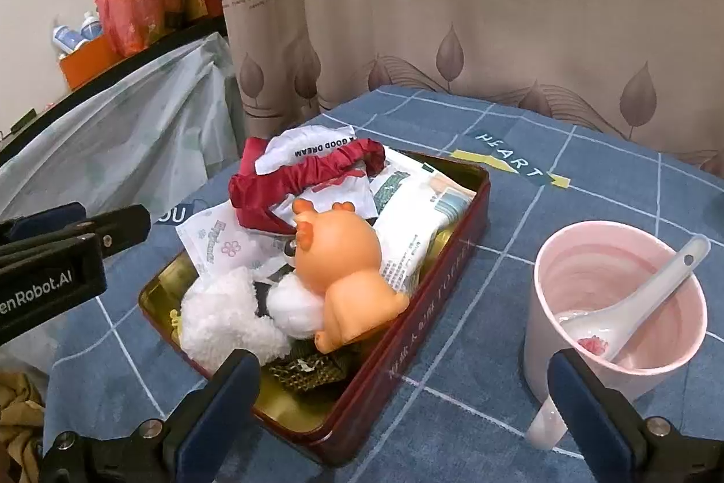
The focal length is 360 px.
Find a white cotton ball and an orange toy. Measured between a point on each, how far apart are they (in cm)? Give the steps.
White cotton ball: at (296, 310), depth ≈ 18.2 cm
Orange toy: at (337, 250), depth ≈ 17.4 cm
Offset in the image plane ≈ 4.1 cm
Depth offset = 18.2 - 17.4 = 0.8 cm
Straight-line distance = √(offset in the image plane² + depth offset²) = √(4.1² + 0.8²) = 4.2 cm
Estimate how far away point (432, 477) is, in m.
0.16
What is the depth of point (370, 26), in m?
0.51
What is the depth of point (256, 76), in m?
0.58
